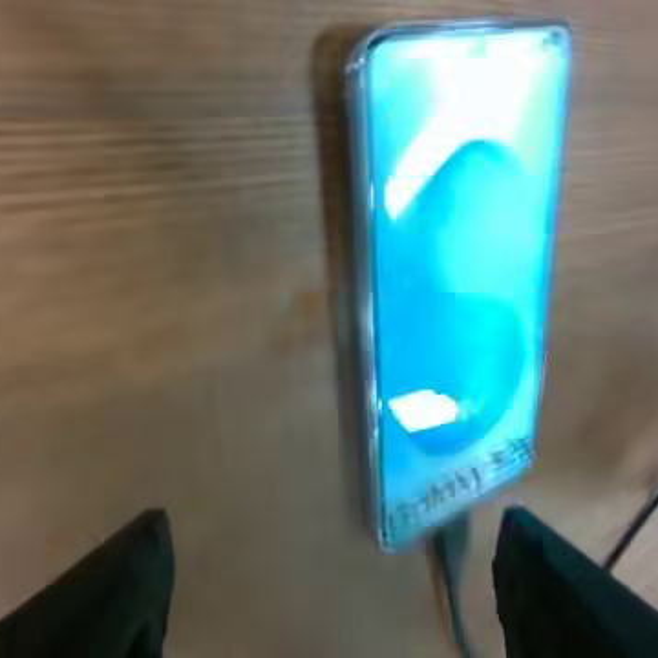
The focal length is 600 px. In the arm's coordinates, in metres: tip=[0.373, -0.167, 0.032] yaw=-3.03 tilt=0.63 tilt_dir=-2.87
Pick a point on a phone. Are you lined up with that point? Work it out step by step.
Phone: pixel (457, 84)
Spot straight below the gripper: (211, 421)
Gap right in the picture ≈ 0.061 m
Gap up in the picture ≈ 0.071 m
Picture right, in the arm's axes = (cos(yaw), sin(yaw)) = (cos(-3.03), sin(-3.03)) = (-0.994, -0.111)
Picture up, in the arm's axes = (-sin(yaw), cos(yaw)) = (0.111, -0.994)
Move = gap right × picture right + gap up × picture up = 0.061 × (-0.994, -0.111) + 0.071 × (0.111, -0.994) = (-0.053, -0.077) m
Target = tip + move = (0.373, -0.167) + (-0.053, -0.077) = (0.320, -0.244) m
Length of the move = √((-0.053)² + (-0.077)²) = 0.093 m
Lined up (within 0.02 m)? 0.093 ≥ 0.02, so no
